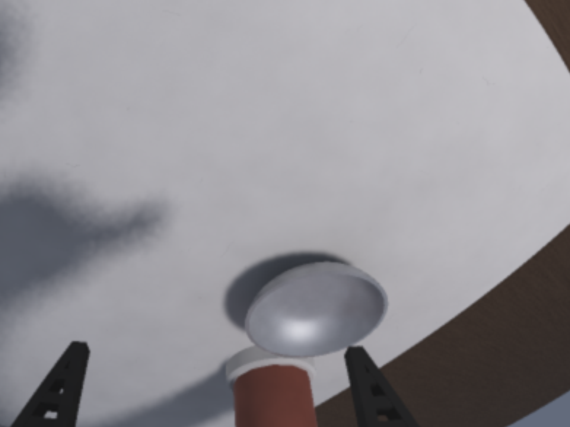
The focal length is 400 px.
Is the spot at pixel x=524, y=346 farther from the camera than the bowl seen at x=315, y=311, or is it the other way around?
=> The spot at pixel x=524, y=346 is further.
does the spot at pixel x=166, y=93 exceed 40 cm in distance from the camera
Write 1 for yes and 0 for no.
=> 0
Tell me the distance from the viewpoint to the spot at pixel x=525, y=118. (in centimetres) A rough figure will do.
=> Approximately 23 cm.
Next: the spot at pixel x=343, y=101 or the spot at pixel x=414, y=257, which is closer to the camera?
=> The spot at pixel x=343, y=101 is closer to the camera.
